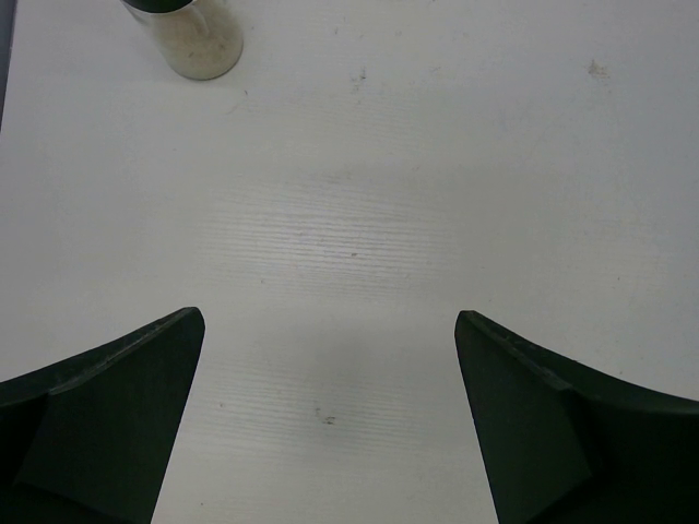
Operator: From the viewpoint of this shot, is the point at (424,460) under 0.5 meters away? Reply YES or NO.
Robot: YES
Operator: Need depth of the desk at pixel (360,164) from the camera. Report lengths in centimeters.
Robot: 33.9 centimeters
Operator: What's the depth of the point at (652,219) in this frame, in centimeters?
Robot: 33.8 centimeters
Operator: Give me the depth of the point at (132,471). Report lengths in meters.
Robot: 0.102 meters
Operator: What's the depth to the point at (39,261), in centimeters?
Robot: 33.3 centimeters
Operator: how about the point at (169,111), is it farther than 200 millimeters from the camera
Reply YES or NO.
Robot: YES
